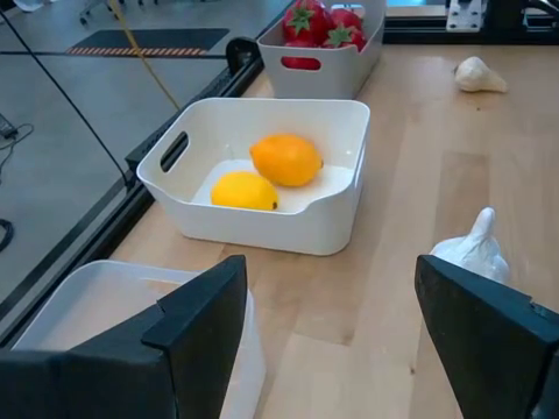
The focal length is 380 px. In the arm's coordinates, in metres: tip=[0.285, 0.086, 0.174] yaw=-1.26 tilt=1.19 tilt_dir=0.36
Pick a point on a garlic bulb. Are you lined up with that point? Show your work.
Garlic bulb: at (472, 249)
Going straight down, the gripper lands: below the image
Offset right in the image: about 0.098 m
Offset up in the image: about 0.116 m
Image right, in the arm's axes = (cos(yaw), sin(yaw)) = (cos(-1.26), sin(-1.26)) = (0.306, -0.952)
Image up, in the arm's axes = (-sin(yaw), cos(yaw)) = (0.952, 0.306)
Move = offset right * image right + offset up * image up = 0.098 * (0.306, -0.952) + 0.116 * (0.952, 0.306) = (0.140, -0.058) m
New position = tip + move = (0.285, 0.086) + (0.140, -0.058) = (0.425, 0.028) m
Length of the move = sqrt(0.140^2 + (-0.058)^2) = 0.152 m
Lined up (within 0.02 m)? 0.152 >= 0.02, so no
